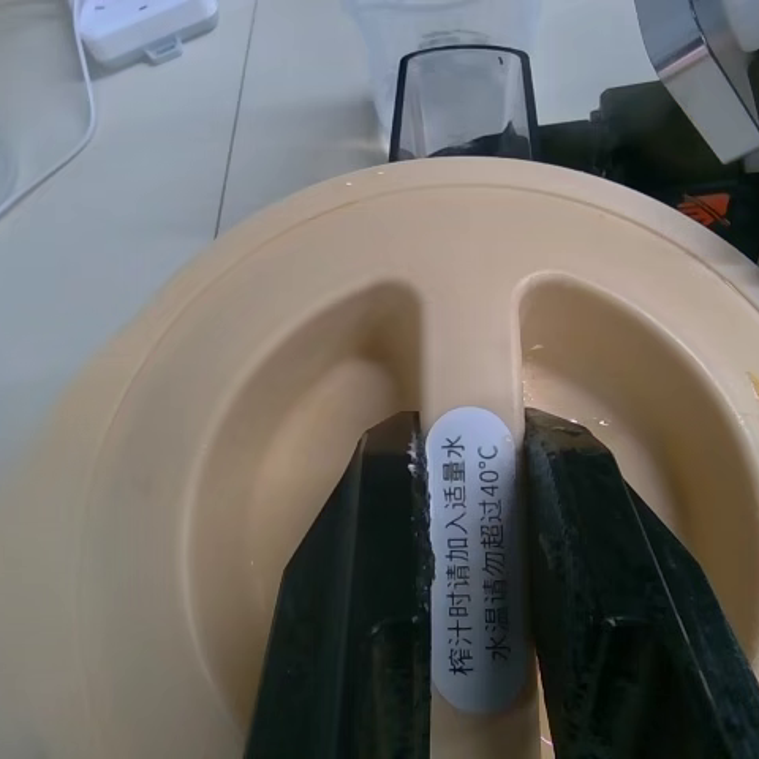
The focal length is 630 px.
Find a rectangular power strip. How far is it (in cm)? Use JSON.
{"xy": [122, 32], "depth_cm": 37.7}
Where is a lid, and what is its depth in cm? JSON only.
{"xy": [502, 285], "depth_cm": 10.6}
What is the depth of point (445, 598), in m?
0.081
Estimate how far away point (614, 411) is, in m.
0.118
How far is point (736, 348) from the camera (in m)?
0.104
